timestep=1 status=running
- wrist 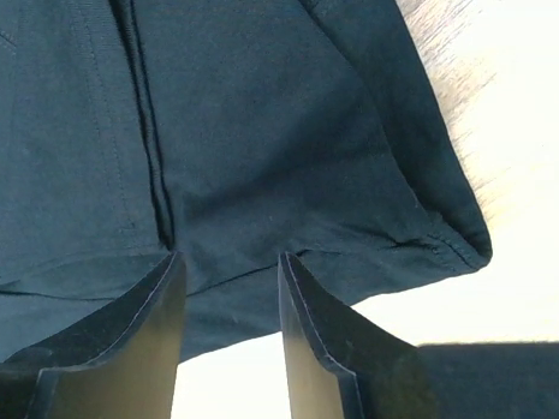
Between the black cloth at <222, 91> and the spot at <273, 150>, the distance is 3.0cm.
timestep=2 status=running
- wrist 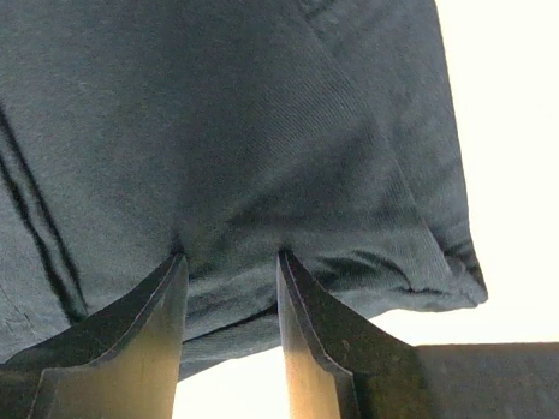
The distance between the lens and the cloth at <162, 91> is 11.5cm.
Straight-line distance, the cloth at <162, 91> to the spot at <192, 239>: 5.0cm.
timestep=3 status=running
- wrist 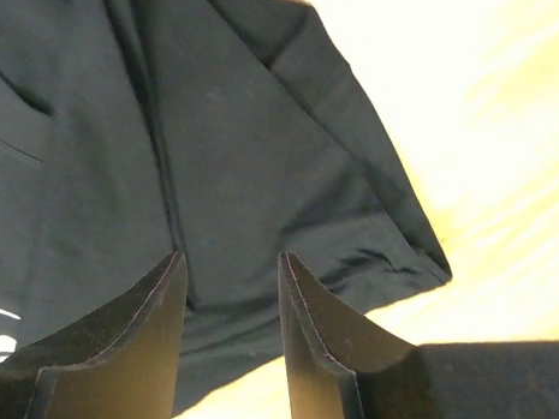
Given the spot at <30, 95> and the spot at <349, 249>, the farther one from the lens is the spot at <349, 249>.
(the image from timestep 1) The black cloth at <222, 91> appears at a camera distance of 17.8cm.
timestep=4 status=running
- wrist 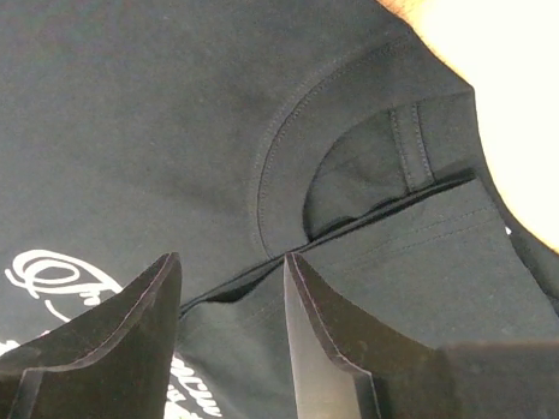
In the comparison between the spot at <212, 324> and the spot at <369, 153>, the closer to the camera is the spot at <369, 153>.
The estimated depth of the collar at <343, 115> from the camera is 19.3cm.
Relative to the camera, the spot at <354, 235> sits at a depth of 22.1cm.
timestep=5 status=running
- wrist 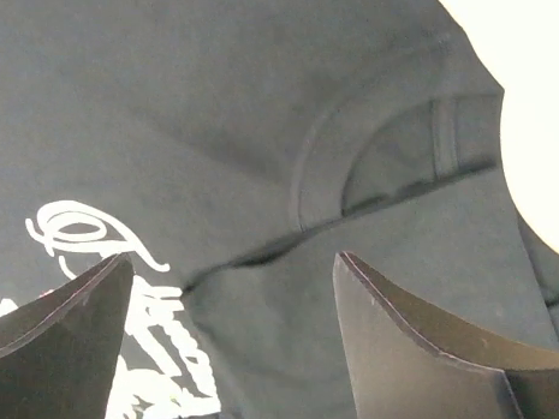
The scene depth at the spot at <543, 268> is 25.9cm.
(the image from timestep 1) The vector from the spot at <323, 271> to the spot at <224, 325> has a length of 6.3cm.
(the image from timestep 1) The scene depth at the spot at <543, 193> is 17.7cm.
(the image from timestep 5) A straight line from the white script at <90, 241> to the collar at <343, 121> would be 17.2cm long.
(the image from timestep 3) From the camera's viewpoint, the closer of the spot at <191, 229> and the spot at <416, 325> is the spot at <191, 229>.
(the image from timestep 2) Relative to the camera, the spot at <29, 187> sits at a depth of 12.9cm.
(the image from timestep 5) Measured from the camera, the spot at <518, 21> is 21.2cm away.
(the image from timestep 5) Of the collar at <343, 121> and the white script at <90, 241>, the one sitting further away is the white script.
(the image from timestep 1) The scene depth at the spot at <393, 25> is 15.6cm.
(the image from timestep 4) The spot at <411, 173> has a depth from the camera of 20.3cm.
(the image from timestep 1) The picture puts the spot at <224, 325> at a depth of 23.1cm.
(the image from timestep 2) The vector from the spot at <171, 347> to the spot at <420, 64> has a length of 9.5cm.
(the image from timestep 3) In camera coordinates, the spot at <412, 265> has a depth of 24.9cm.
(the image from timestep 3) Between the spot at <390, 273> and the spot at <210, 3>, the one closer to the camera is the spot at <210, 3>.
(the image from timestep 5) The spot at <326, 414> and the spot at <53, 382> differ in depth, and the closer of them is the spot at <53, 382>.
